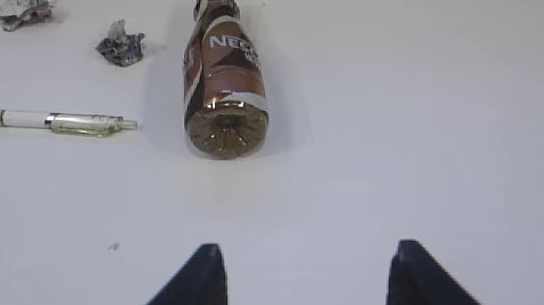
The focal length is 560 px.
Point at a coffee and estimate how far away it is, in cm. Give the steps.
Pixel: (223, 74)
Edges: (183, 74), (261, 74)
Span in the image = 261 - 183 = 78 px
Physical span ≈ 5.5 cm
Depth = focal length · physical span / span in the image = 560 · 5.5 / 78 = 39.5 cm
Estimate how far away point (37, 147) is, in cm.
40.6
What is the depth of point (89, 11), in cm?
50.1
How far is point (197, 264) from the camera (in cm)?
10.4
